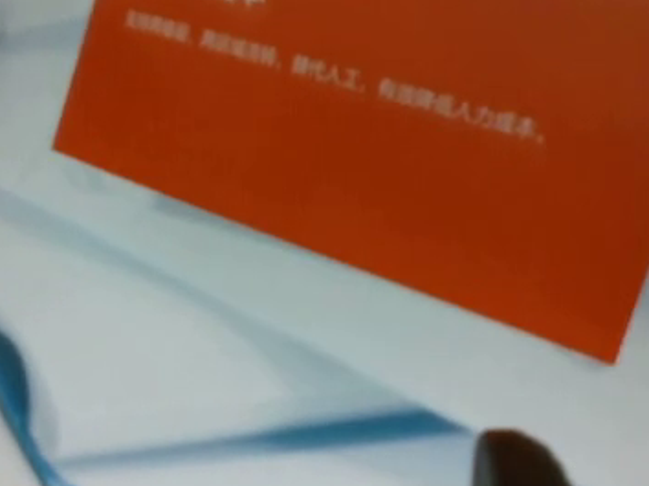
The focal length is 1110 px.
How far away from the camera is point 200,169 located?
189mm

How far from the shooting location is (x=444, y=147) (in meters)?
0.162

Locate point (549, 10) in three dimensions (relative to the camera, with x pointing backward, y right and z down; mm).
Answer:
(-158, 31, -33)

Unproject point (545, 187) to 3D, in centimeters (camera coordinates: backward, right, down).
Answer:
(-15.5, 3.0, -0.8)

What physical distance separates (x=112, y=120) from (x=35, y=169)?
0.114 feet

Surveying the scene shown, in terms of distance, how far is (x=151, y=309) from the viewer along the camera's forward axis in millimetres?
209

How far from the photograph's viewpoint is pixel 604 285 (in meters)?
0.151

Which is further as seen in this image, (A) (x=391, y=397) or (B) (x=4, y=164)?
(B) (x=4, y=164)

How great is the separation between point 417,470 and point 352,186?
47mm

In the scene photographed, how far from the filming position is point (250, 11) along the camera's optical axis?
0.594 ft

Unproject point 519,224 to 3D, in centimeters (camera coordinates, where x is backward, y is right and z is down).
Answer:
(-15.6, 2.7, -0.3)

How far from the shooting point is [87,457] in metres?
0.214

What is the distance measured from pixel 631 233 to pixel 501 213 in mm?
18

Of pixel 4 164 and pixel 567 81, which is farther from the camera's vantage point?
pixel 4 164

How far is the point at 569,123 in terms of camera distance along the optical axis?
0.154m

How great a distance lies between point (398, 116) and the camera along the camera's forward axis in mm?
166

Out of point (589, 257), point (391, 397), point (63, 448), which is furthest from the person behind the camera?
point (63, 448)

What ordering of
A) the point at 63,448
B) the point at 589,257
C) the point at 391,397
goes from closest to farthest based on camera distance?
the point at 589,257
the point at 391,397
the point at 63,448

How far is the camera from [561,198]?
154 mm

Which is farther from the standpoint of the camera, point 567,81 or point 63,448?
point 63,448

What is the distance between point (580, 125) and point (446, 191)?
21mm

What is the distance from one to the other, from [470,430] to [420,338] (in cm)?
1.6
